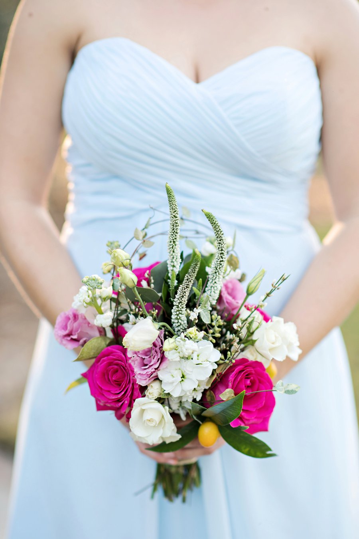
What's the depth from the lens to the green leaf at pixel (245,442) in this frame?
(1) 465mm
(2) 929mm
2
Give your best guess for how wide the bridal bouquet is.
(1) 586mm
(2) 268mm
2
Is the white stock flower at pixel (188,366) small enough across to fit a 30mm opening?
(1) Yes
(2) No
2
